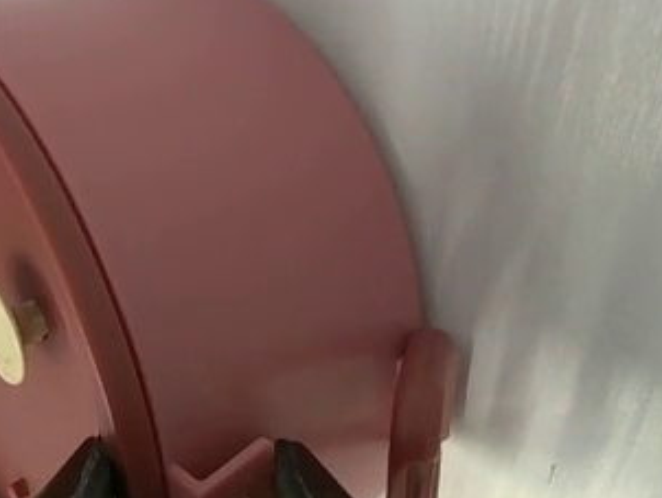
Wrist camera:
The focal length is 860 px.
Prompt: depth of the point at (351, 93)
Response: 17.0 cm.

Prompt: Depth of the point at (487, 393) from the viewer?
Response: 16.6 cm.

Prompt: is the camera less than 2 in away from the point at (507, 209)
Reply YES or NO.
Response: NO.

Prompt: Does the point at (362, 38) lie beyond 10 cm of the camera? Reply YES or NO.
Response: YES.

